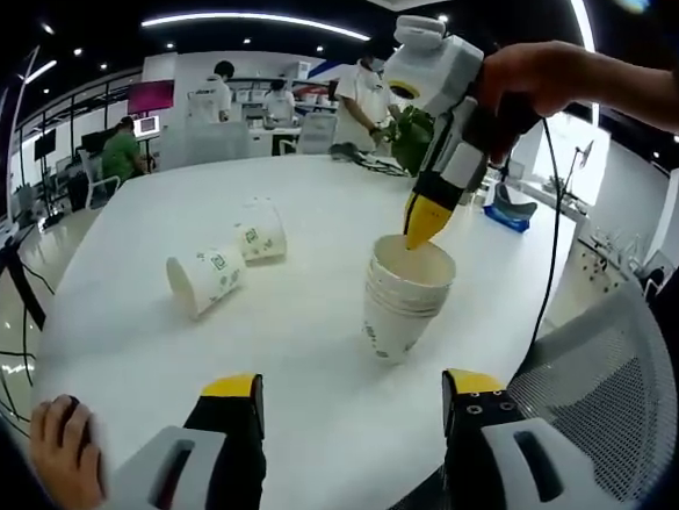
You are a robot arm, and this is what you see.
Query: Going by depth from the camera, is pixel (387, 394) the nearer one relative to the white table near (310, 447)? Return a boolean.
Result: false
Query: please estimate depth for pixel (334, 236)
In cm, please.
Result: 45.6 cm
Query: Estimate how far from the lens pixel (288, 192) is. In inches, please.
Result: 25.6 in
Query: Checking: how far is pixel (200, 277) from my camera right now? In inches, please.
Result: 9.0 in
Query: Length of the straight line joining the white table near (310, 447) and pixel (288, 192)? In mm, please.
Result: 608 mm
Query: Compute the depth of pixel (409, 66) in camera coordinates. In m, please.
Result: 0.134 m
